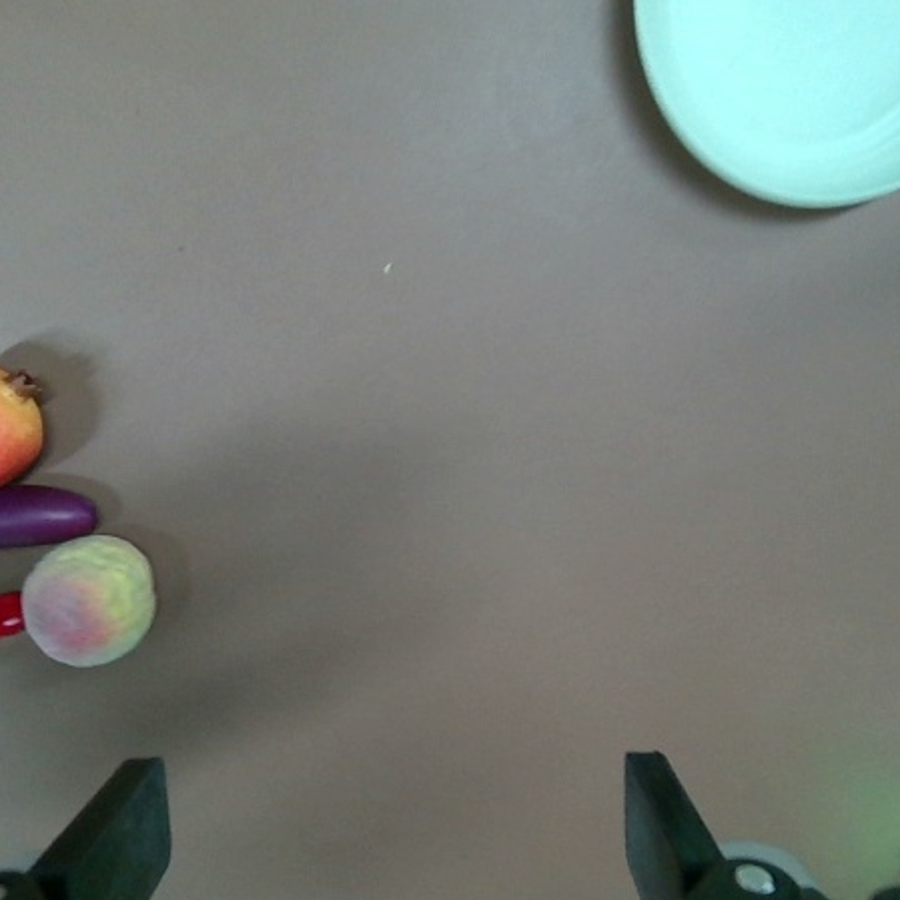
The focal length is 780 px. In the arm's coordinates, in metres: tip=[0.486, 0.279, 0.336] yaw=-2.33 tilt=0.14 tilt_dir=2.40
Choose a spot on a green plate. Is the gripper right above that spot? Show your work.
Green plate: pixel (810, 101)
Going straight down, the gripper lands at: (423, 443)
Error right in the image ≈ 0.225 m
Error up in the image ≈ 0.199 m
Image right, in the arm's axes = (cos(yaw), sin(yaw)) = (cos(-2.33), sin(-2.33)) = (-0.688, -0.725)
Image up, in the arm's axes = (-sin(yaw), cos(yaw)) = (0.725, -0.688)
Move = error right · image right + error up · image up = 0.225 · (-0.688, -0.725) + 0.199 · (0.725, -0.688) = (-0.011, -0.300) m
Goal = tip + move = (0.486, 0.279) + (-0.011, -0.300) = (0.475, -0.021) m
Distance to move = √((-0.011)² + (-0.300)²) = 0.300 m
Lined up (within 0.02 m)? 0.300 ≥ 0.02, so no
